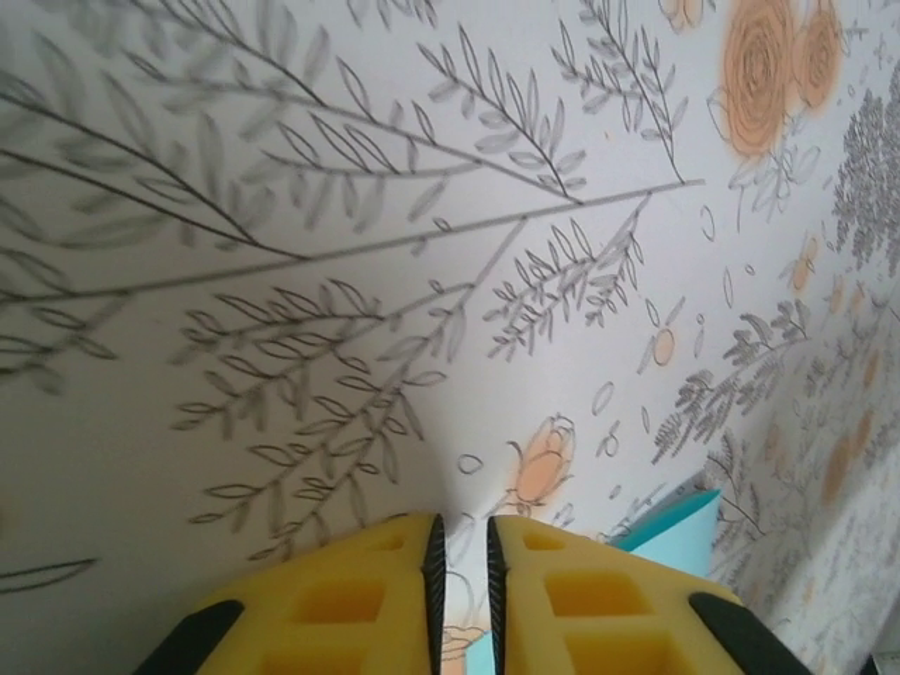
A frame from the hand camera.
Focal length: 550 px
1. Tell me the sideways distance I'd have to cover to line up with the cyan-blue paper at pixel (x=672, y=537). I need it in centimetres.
right 6
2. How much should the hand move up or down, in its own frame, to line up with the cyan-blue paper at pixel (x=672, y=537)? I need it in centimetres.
down 5
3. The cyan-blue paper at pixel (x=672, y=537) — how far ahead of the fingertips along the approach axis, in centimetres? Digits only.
4
